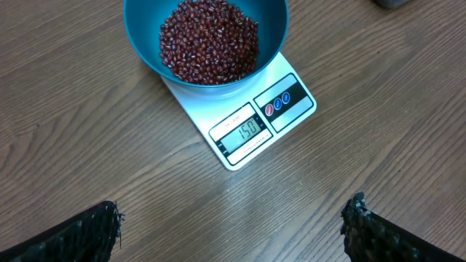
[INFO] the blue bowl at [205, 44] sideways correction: Left 0.033 metres
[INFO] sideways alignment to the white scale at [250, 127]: Right 0.022 metres
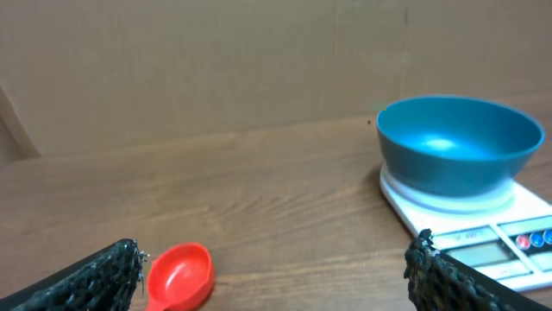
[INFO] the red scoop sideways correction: Left 0.101 metres
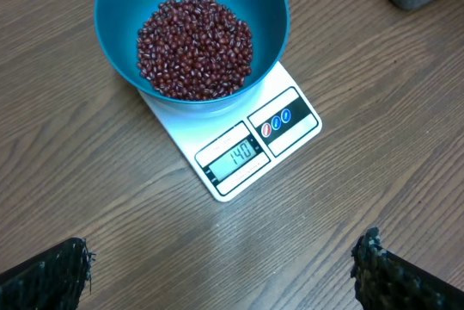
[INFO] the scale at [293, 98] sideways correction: Right 0.079 metres
